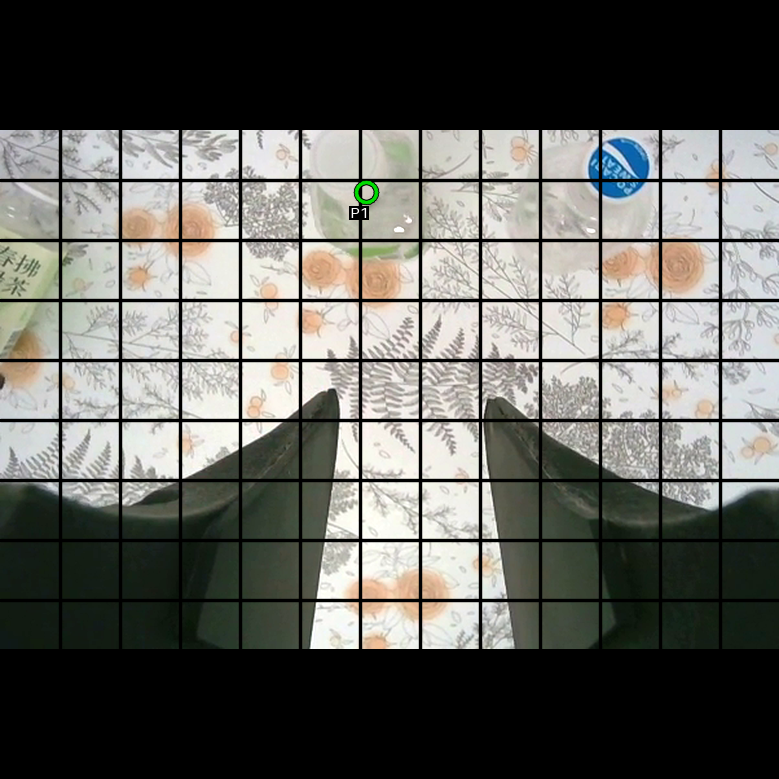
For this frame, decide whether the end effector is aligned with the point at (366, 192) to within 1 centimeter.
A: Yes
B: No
B
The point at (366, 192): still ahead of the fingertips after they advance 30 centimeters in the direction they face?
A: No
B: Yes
A
